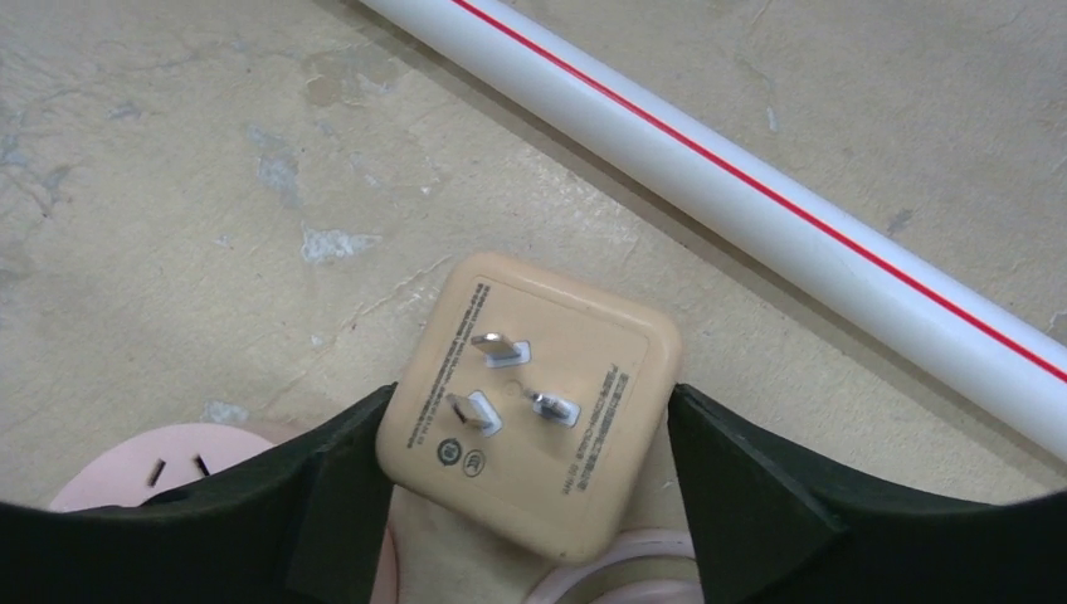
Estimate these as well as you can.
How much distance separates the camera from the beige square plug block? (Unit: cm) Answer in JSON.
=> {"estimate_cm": 11.4}
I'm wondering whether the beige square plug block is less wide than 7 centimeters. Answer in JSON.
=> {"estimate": true}
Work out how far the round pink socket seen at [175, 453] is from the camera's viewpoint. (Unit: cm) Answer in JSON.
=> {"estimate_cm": 15.1}
